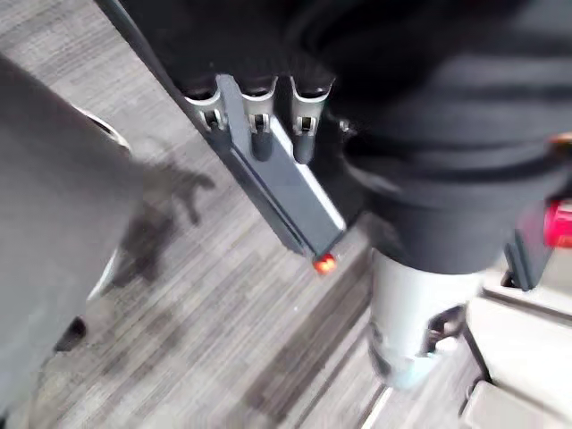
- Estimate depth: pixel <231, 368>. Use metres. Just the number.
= 0.713
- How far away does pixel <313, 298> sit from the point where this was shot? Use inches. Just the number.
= 32.0
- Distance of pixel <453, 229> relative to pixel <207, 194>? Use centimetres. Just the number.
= 61.0
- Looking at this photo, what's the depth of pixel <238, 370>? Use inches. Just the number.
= 28.4
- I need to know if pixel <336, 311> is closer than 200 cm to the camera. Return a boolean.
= True
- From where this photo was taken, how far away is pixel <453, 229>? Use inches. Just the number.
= 3.5
